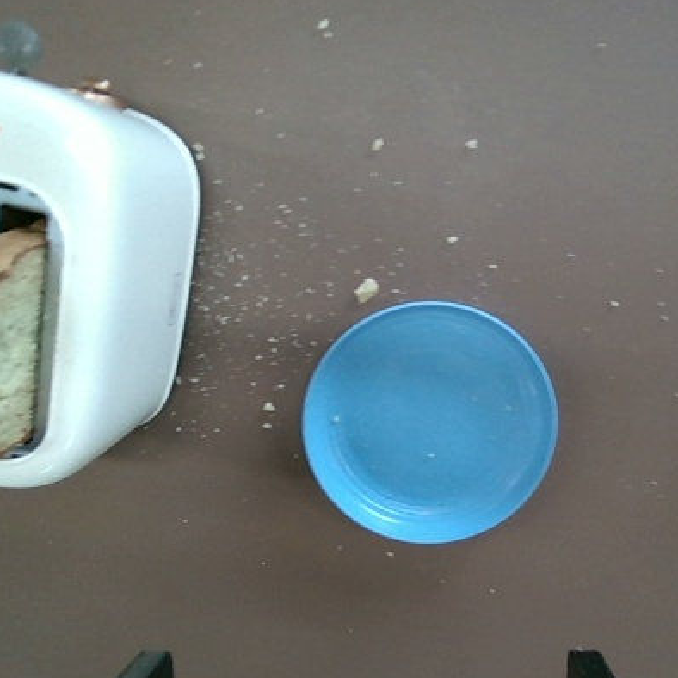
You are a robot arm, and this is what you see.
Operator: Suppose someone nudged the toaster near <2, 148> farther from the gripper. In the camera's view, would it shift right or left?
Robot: left
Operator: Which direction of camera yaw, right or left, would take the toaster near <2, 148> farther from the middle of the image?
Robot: right
